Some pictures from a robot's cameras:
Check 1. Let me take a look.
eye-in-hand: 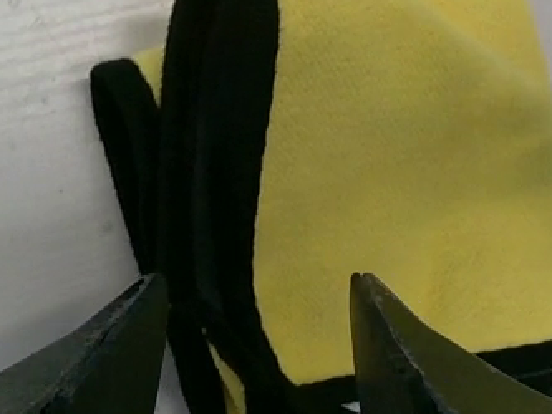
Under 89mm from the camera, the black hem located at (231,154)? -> no
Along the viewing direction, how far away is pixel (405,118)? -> 185mm
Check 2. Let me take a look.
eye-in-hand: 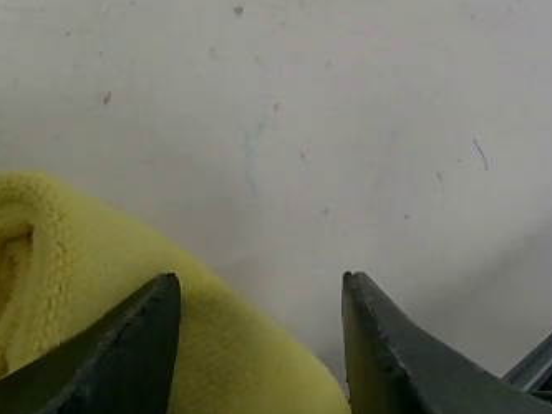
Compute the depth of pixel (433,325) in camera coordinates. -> 297mm
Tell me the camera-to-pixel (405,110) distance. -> 254mm
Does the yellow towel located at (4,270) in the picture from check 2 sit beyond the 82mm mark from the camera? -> yes
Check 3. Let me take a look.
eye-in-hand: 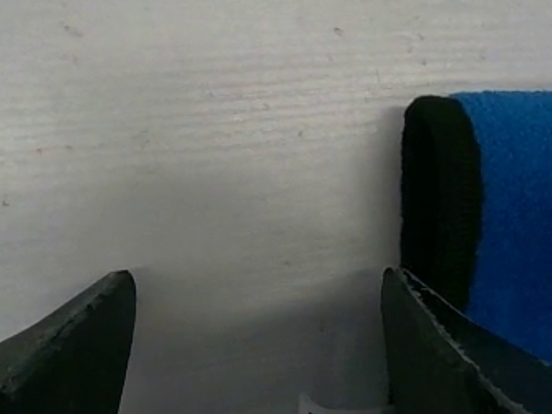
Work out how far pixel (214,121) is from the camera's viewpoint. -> 155mm
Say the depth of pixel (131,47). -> 152mm
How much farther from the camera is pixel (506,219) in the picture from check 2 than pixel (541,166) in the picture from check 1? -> 138mm
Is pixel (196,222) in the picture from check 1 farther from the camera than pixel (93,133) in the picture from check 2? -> yes
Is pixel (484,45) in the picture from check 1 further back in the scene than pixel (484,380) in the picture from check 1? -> yes
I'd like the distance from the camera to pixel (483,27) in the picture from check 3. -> 163mm
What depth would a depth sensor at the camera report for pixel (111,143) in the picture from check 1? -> 183mm
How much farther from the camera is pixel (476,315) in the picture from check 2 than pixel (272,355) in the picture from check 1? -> 144mm
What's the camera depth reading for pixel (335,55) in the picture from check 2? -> 215mm
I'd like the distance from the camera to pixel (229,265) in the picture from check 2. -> 189mm
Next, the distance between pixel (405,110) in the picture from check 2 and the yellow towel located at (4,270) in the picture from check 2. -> 174mm
